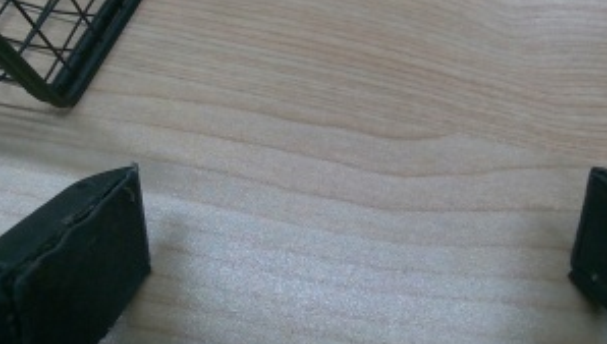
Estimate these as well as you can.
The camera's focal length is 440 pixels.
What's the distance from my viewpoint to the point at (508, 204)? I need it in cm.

approximately 10.1 centimetres

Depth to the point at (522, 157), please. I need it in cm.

approximately 10.5 centimetres

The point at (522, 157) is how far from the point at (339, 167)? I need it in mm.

approximately 45 millimetres

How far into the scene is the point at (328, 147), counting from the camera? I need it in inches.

approximately 4.3 inches

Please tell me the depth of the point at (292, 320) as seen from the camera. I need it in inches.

approximately 3.6 inches

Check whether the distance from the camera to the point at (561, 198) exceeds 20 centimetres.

no

